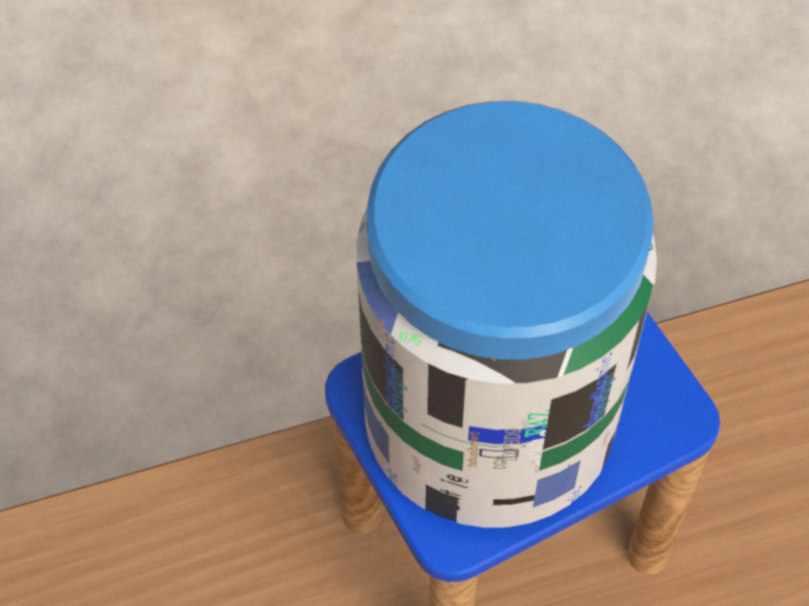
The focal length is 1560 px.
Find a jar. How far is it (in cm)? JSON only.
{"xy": [500, 308], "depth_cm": 38.9}
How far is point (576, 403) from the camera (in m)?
0.421
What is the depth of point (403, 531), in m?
0.490
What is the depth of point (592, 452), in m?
0.464
